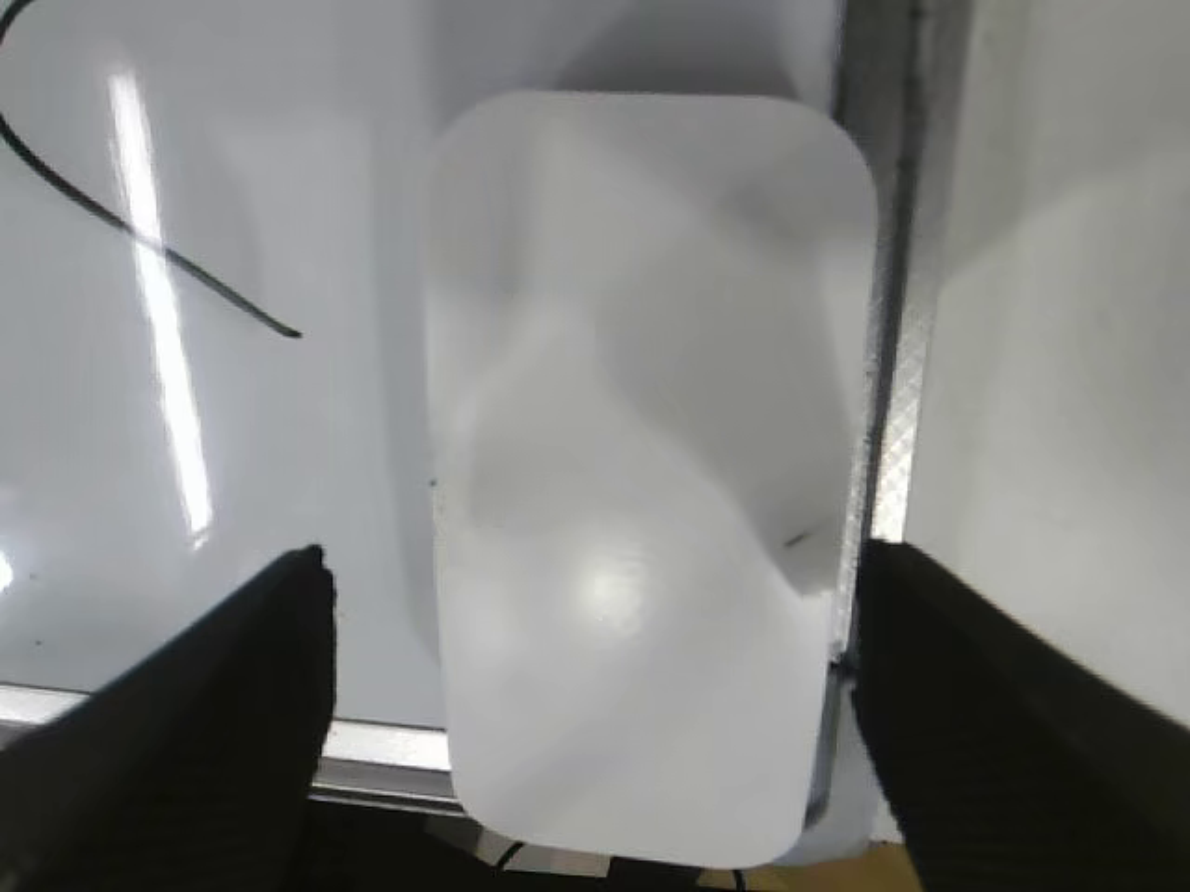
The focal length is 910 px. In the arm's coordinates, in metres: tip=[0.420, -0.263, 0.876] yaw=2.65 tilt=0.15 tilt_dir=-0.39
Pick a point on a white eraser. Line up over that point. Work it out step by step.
White eraser: pixel (642, 467)
Spot straight below the gripper: (604, 536)
Gap right in the picture ≈ 0.005 m
Gap up in the picture ≈ 0.012 m
Picture right, in the arm's axes = (cos(yaw), sin(yaw)) = (cos(2.65), sin(2.65)) = (-0.882, 0.472)
Picture up, in the arm's axes = (-sin(yaw), cos(yaw)) = (-0.472, -0.882)
Move = gap right × picture right + gap up × picture up = 0.005 × (-0.882, 0.472) + 0.012 × (-0.472, -0.882) = (-0.010, -0.008) m
Target = tip + move = (0.420, -0.263) + (-0.010, -0.008) = (0.410, -0.271) m
Length of the move = √((-0.010)² + (-0.008)²) = 0.013 m
Lined up before moving (within 0.02 m)? 0.013 < 0.02, so yes
